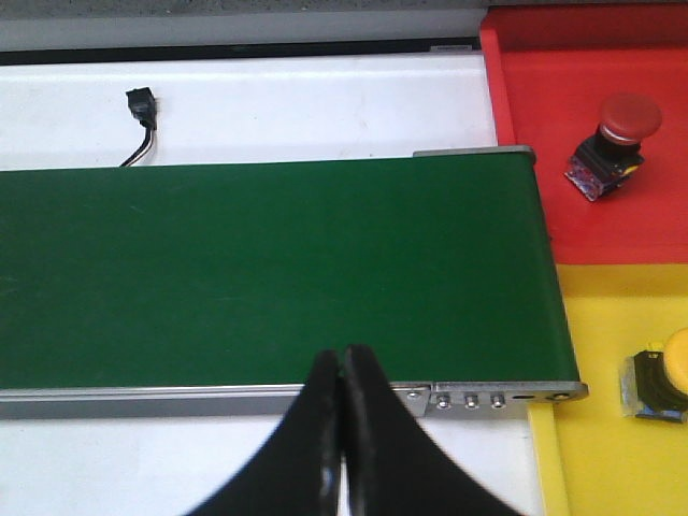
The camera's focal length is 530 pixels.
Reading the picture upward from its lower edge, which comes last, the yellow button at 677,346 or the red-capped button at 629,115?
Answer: The red-capped button
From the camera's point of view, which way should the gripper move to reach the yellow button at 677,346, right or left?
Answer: Right
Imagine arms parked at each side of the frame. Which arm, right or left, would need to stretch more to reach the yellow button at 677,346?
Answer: Left
